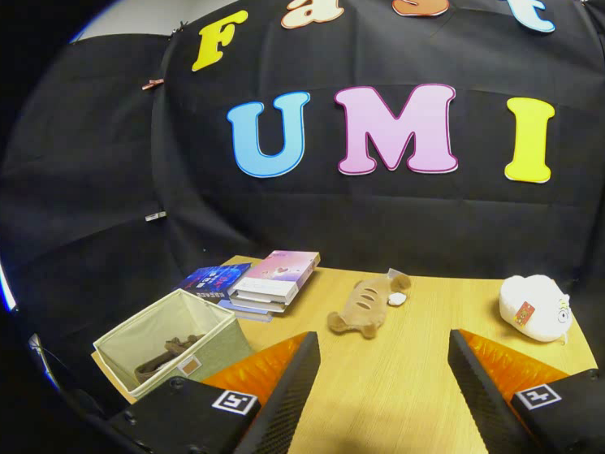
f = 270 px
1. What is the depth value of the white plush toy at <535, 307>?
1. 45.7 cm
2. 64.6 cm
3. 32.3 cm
3.
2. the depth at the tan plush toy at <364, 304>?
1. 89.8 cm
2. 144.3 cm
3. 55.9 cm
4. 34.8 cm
3.
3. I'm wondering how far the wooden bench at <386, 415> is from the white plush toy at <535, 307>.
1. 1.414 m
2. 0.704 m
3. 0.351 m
3.
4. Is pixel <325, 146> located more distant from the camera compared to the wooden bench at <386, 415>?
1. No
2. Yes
2.
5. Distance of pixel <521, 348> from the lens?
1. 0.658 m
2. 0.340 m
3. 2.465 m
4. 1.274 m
2.
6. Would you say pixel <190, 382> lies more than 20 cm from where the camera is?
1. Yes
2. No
2.
